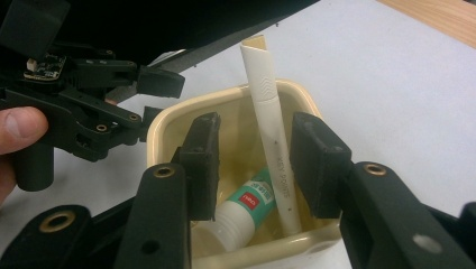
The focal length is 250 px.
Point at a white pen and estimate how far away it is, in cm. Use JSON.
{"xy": [269, 112], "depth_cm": 11.8}
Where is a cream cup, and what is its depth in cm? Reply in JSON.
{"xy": [168, 120], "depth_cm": 12.5}
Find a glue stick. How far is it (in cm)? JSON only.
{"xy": [250, 202], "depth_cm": 14.0}
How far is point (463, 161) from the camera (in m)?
0.194
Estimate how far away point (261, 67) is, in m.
0.109
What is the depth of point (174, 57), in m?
1.305
